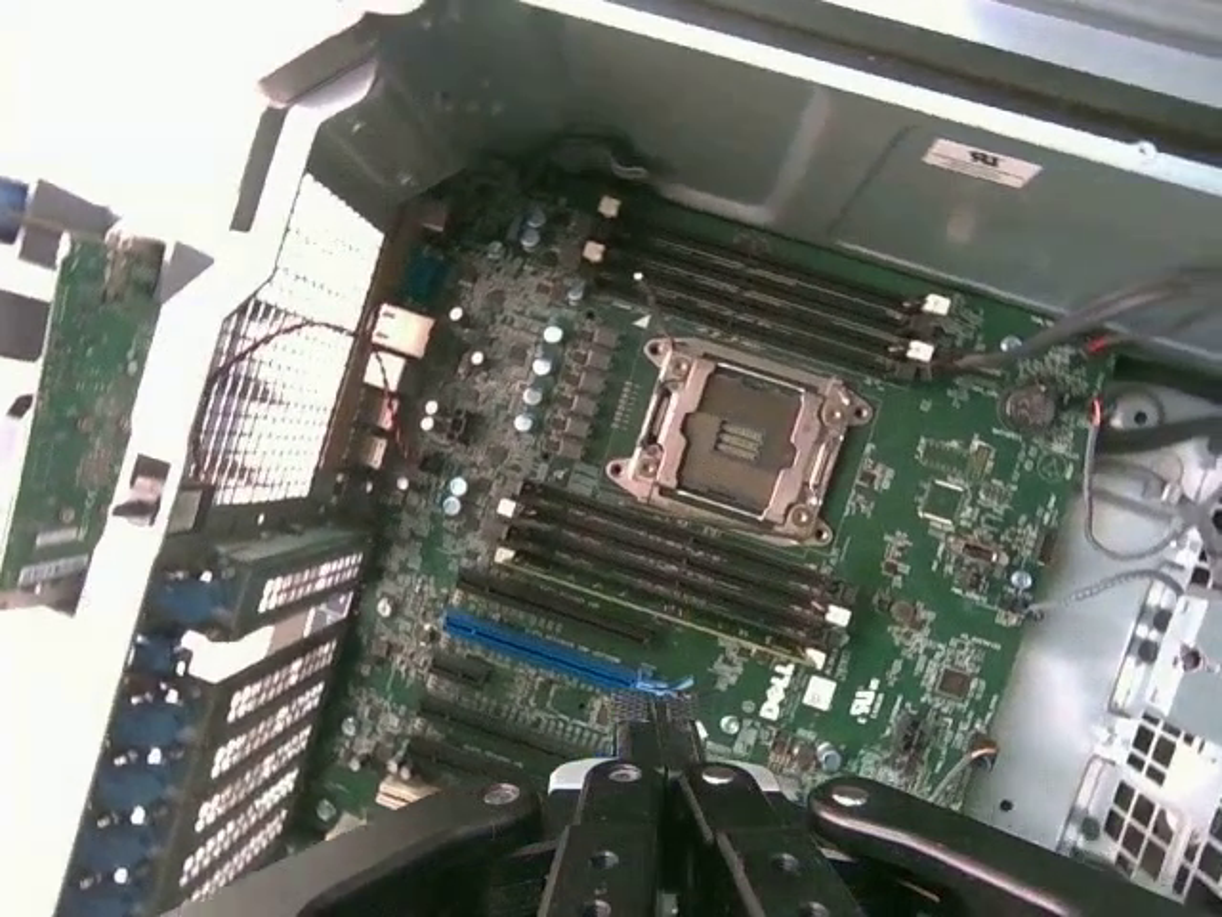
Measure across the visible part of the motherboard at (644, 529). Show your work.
True size ≈ 29.2 cm
Edges: (384, 495), (1039, 582)
Size in pixels = √((1039 − 384)² + (582 − 495)²) = 661 px
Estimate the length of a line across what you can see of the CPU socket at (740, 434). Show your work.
True size ≈ 7.3 cm
Edges: (717, 519), (762, 358)
Size in pixels = √((762 − 717)² + (519 − 358)²) = 167 px
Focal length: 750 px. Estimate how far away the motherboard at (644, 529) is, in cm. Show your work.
Distance = focal length × true size / size in pixels = 750 × 29.2 / 661 = 33.1 cm
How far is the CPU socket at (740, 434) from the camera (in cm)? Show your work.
Distance = focal length × true size / size in pixels = 750 × 7.3 / 167 = 32.8 cm
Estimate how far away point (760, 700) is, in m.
0.334
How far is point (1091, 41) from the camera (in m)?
0.176
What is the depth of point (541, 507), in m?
0.335
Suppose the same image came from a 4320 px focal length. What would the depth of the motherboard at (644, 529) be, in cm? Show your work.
Distance = focal length × true size / size in pixels = 4320 × 29.2 / 661 = 190.8 cm
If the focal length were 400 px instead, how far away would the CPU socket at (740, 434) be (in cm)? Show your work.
Distance = focal length × true size / size in pixels = 400 × 7.3 / 167 = 17.5 cm
